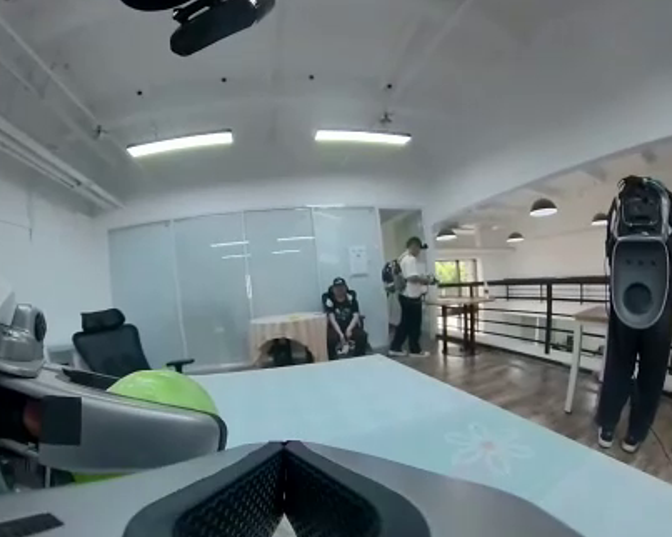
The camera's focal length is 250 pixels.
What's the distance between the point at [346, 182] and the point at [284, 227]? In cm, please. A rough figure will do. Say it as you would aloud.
one hundred twenty-three centimetres
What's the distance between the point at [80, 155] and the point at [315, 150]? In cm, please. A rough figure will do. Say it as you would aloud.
three hundred thirty-eight centimetres
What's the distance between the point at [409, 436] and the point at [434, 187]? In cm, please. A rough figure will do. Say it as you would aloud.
four hundred forty-four centimetres
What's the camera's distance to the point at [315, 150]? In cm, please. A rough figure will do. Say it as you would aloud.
three hundred eighty-nine centimetres
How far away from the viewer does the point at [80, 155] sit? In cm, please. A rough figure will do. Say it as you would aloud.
two hundred twenty-eight centimetres
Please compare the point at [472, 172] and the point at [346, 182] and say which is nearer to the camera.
the point at [472, 172]
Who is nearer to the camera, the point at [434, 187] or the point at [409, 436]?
the point at [409, 436]
